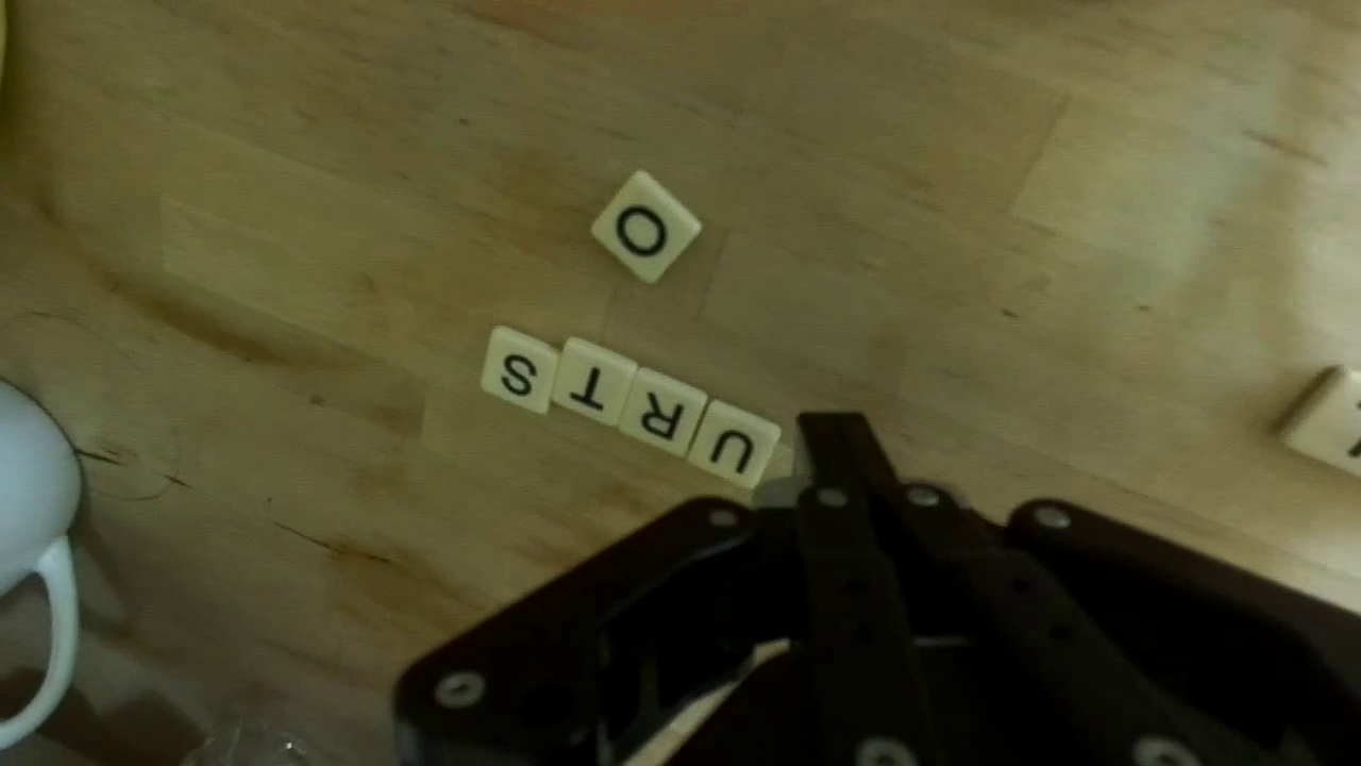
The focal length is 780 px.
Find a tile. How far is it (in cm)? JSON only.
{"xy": [644, 227], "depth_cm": 17.1}
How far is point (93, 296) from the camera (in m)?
0.228
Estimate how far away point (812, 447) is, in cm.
15.0
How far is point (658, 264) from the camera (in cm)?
17.4
